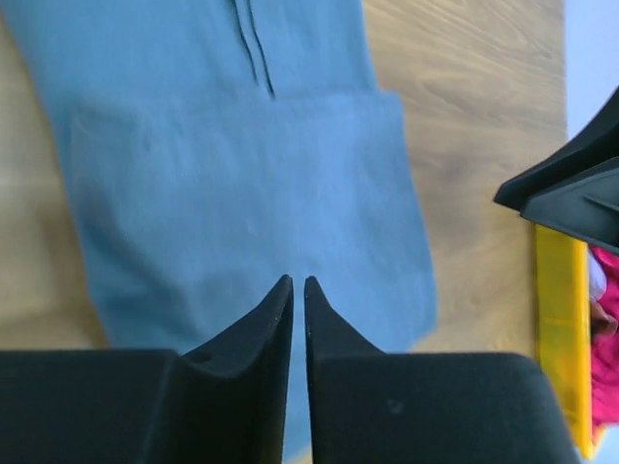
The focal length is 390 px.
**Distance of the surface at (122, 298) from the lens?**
17.7 cm

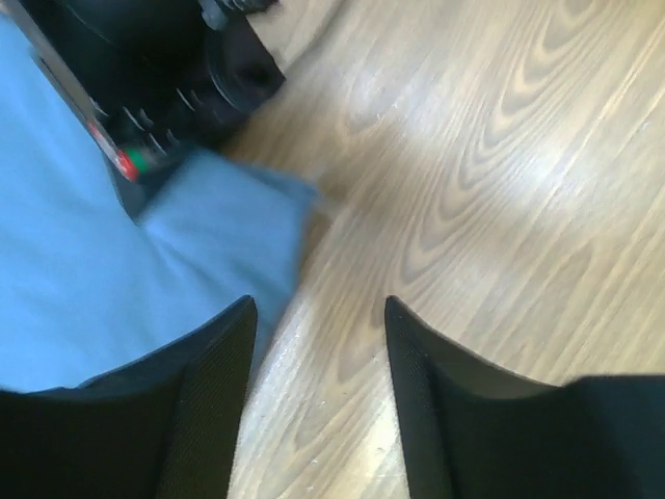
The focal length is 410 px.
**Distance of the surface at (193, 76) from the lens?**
14.3 cm

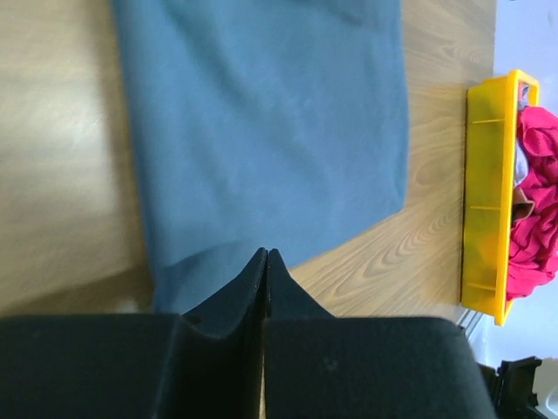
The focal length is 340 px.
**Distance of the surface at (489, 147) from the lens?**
48.7 cm

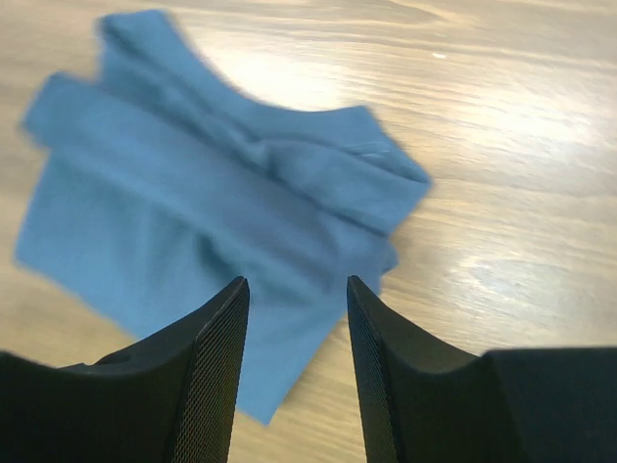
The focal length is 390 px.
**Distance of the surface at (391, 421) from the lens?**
7.0 cm

